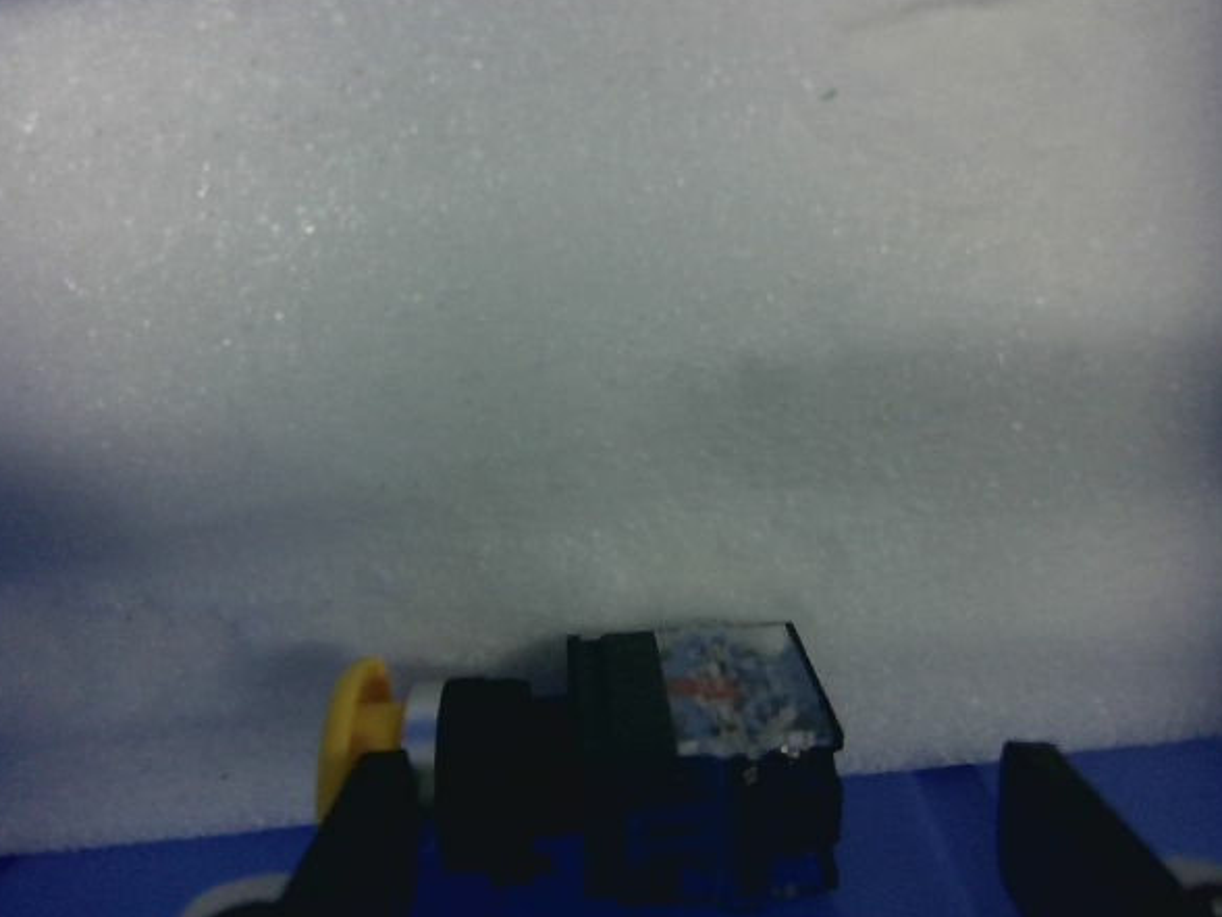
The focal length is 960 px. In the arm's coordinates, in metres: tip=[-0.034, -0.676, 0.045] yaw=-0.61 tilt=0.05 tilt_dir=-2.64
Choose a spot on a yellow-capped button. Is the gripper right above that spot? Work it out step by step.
Yellow-capped button: pixel (618, 764)
Where the gripper would land: (698, 769)
Gap right in the image ≈ -0.012 m
Gap up in the image ≈ 0.012 m
Image right, in the arm's axes = (cos(yaw), sin(yaw)) = (cos(-0.61), sin(-0.61)) = (0.820, -0.573)
Image up, in the arm's axes = (-sin(yaw), cos(yaw)) = (0.573, 0.820)
Move = gap right * image right + gap up * image up = -0.012 * (0.820, -0.573) + 0.012 * (0.573, 0.820) = (-0.003, 0.017) m
Goal = tip + move = (-0.034, -0.676) + (-0.003, 0.017) = (-0.037, -0.659) m
Length of the move = sqrt((-0.003)^2 + 0.017^2) = 0.017 m
Lined up (within 0.02 m)? 0.017 < 0.02, so yes
